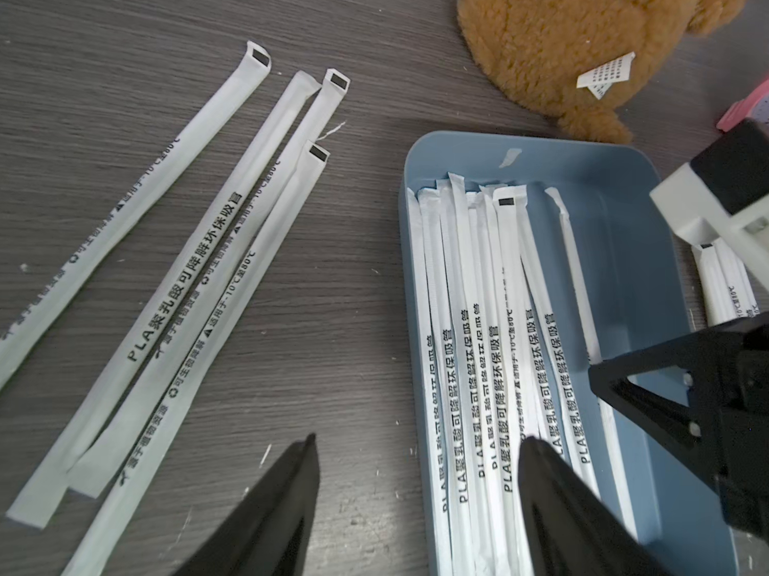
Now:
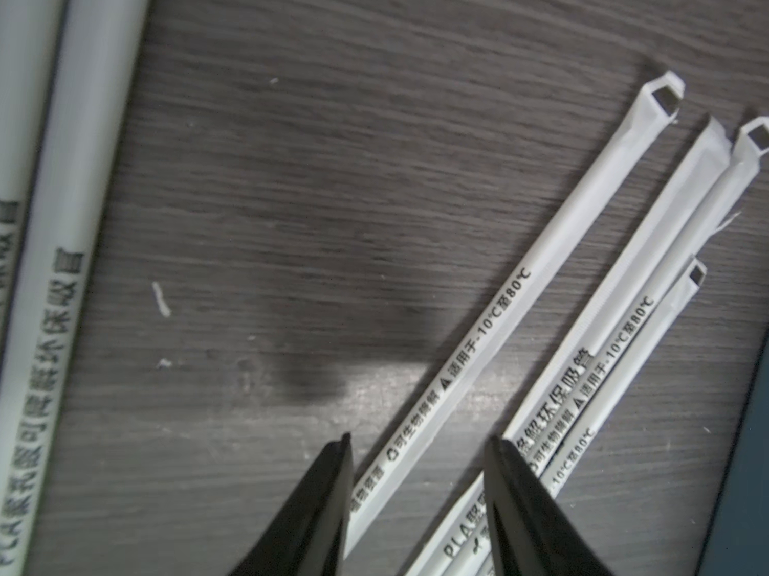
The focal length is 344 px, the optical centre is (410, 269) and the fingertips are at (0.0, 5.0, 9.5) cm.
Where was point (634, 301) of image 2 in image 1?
[268, 164]
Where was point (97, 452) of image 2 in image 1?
out of view
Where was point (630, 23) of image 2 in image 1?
[236, 28]
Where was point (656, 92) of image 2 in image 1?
[253, 54]
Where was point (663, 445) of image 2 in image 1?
[339, 282]
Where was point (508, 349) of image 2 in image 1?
[179, 198]
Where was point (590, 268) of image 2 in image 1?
[238, 148]
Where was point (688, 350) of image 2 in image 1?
[336, 207]
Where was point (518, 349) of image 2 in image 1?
[190, 198]
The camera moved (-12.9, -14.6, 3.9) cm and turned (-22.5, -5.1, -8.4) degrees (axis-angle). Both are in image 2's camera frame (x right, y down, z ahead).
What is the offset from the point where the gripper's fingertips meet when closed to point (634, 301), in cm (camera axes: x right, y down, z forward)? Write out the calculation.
In image 1: (268, 164)
Lens distortion: small
With the camera's turn undone = (268, 164) rotated by (22.5, 5.1, 8.4) degrees = (304, -30)
Shift in y = -30 − 301 = -331 px
Pixels from centre = -30 − 269 = -299 px
Depth = (focal length × move down − pixels from centre × move ahead) / shift = (344 × (-14.6) − (-299) × 3.9) / (-331) = (-5022.4 − (-1166.1)) / (-331) = -3856.3 / (-331) = 11.7 cm
Right of the camera = (x − centre x) × depth / focal length = (634 − 410) × 11.7 / 344 = 7.6 cm
Down from the camera = (y − centre y) × depth / focal length = (301 − 269) × 11.7 / 344 = 1.1 cm
Offset = (right, down, depth) − fingertips = (7.6, 1.1, 11.7) − (0.0, 5.0, 9.5) = (7.6, -3.9, 2.2) cm
Is that point where the fingertips would close? no
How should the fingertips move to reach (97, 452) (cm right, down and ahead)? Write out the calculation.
In image 1: out of view, so can't triangulate
Depth by eye ≈ 9.9 cm
Right of the camera ≈ -9.0 cm
Down from the camera ≈ 4.9 cm
Offset = (right, down, depth) − fingertips = (-9.0, 4.9, 9.9) − (0.0, 5.0, 9.5) = (-9.0, -0.1, 0.4) cm
Is that point where the fingertips would close? no
